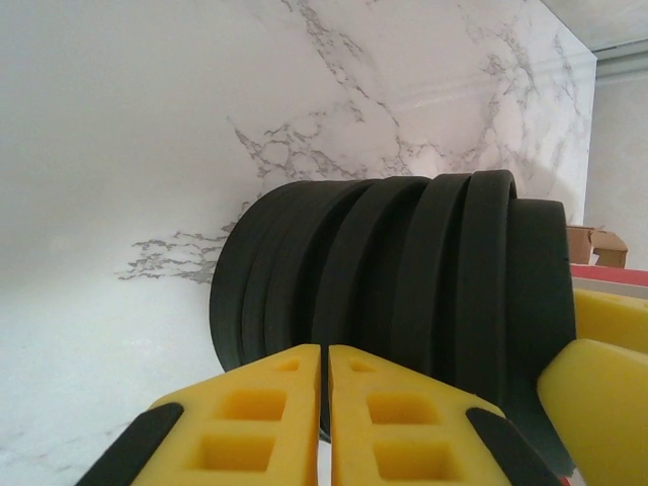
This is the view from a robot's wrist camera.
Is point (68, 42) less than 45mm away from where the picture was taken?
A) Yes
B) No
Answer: B
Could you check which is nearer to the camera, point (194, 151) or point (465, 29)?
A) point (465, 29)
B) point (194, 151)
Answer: B
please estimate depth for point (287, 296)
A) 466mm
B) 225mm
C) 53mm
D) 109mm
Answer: D
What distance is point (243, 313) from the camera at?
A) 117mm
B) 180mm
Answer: A
